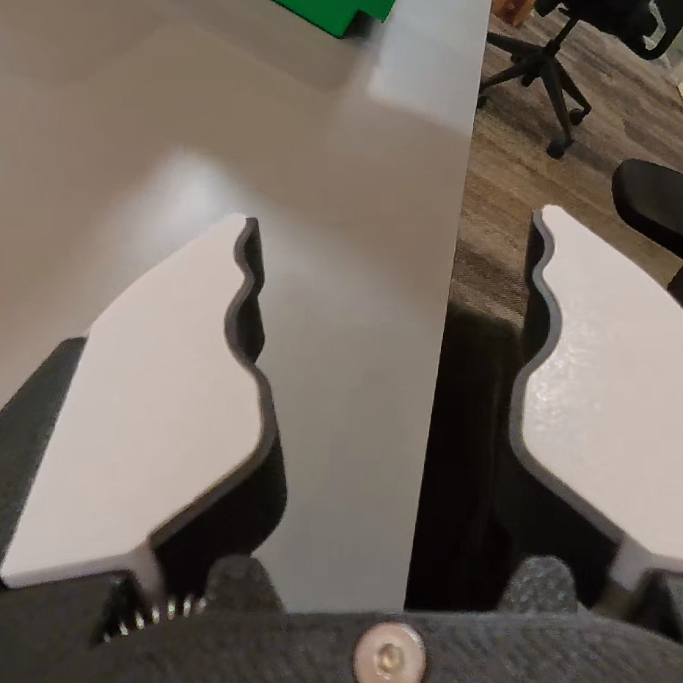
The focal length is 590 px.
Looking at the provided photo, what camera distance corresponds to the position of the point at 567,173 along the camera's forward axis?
2.008m

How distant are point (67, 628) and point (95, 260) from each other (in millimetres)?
160

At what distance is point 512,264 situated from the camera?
61.45 inches

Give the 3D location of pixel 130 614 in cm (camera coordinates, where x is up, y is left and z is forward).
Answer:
(-2.7, 2.1, 6.9)

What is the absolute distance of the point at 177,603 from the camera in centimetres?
7.5

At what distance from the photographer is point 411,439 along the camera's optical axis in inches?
8.68

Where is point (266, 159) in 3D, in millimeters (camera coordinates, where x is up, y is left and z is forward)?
(86, 33, 266)

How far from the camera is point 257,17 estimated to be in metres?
0.329

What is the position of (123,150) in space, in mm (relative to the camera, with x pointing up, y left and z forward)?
(78, 84, 233)

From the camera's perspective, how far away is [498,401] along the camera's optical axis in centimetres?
32.1

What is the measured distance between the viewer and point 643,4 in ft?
5.402

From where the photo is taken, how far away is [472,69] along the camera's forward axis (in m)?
0.423

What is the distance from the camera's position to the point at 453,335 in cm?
35.0
